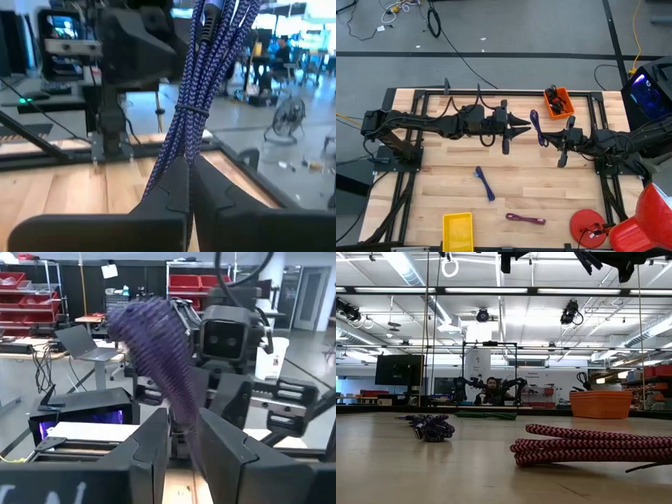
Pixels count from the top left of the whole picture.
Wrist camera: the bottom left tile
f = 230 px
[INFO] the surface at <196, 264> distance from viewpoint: 3.75 meters.
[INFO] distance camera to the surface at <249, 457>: 0.06 meters.
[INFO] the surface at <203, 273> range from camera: 3.77 meters.
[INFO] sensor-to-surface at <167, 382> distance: 0.13 meters.
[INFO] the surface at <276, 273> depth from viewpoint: 4.55 meters.
